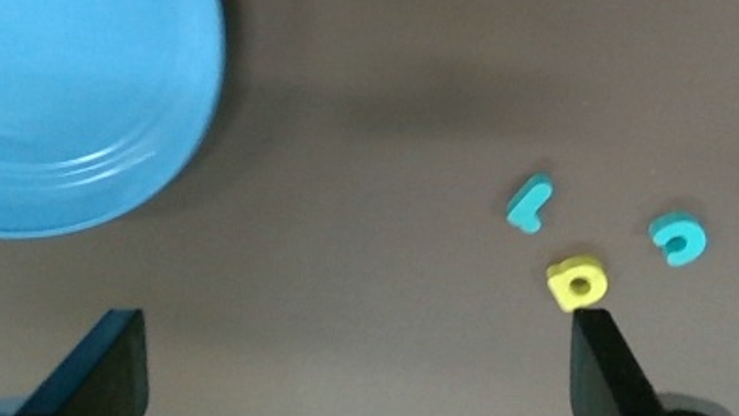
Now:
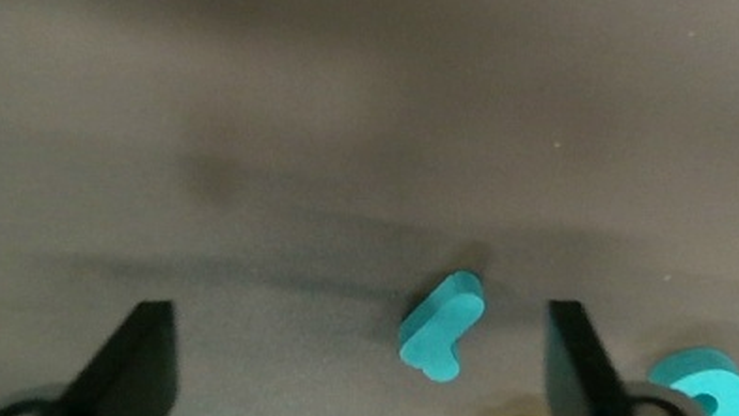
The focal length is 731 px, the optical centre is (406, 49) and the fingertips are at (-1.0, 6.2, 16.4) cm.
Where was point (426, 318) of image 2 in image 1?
[520, 199]
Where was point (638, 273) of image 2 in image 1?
[636, 168]
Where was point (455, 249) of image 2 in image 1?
[533, 162]
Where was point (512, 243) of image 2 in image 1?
[565, 156]
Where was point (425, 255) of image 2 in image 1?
[517, 165]
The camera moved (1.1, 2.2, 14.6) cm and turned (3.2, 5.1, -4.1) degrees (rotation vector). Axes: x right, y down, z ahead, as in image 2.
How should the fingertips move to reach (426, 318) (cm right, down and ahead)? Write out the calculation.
In image 1: (520, 199)
Lens distortion: small
Without the rotation = (520, 199) rotated by (-3.2, -5.1, 4.1) degrees = (443, 246)
Shift in y = 246 - 318 = -72 px
Pixels from centre = 246 - 49 = 197 px
Depth = (focal length * move down - pixels from centre * move ahead) / shift = (731 * 2.2 - 197 * 14.6) / (-72) = (1608.2 - 2876.2) / (-72) = -1268 / (-72) = 17.6 cm
Right of the camera = (x - centre x) * depth / focal length = (426 - 406) * 17.6 / 731 = 0.5 cm
Down from the camera = (y - centre y) * depth / focal length = (318 - 49) * 17.6 / 731 = 6.5 cm
Offset = (right, down, depth) - fingertips = (0.5, 6.5, 17.6) - (-1.0, 6.2, 16.4) = (1.5, 0.3, 1.2) cm
Would closing now pinch that exact spot? maybe
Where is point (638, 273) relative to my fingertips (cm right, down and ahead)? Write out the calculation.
In image 1: (636, 168)
Lens distortion: small
Without the rotation = (636, 168) rotated by (-3.2, -5.1, 4.1) degrees = (558, 221)
Shift in x = 558 - 638 = -80 px
Pixels from centre = 558 - 406 = 152 px
Depth = (focal length * move right - pixels from centre * move ahead) / shift = (731 * 1.1 - 152 * 14.6) / (-80) = (804.1 - 2219.2) / (-80) = -1415.1 / (-80) = 17.7 cm
Right of the camera = (x - centre x) * depth / focal length = (638 - 406) * 17.7 / 731 = 5.6 cm
Down from the camera = (y - centre y) * depth / focal length = (273 - 49) * 17.7 / 731 = 5.4 cm
Offset = (right, down, depth) - fingertips = (5.6, 5.4, 17.7) - (-1.0, 6.2, 16.4) = (6.6, -0.8, 1.3) cm
Would closing now pinch that exact spot? no
